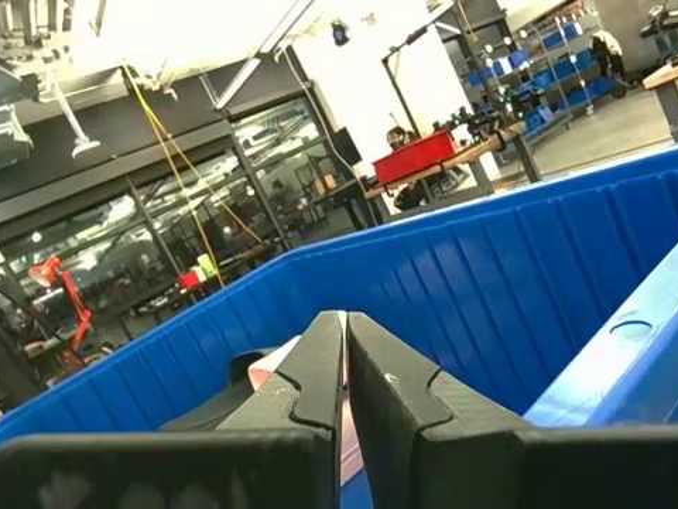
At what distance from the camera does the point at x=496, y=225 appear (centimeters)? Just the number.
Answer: 35.2
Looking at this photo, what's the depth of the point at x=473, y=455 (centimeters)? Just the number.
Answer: 4.9
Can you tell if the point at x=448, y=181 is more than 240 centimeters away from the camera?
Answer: yes
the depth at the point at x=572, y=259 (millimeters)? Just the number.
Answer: 317
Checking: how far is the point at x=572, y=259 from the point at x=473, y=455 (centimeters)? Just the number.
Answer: 30.4
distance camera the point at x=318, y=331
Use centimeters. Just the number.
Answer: 9.1
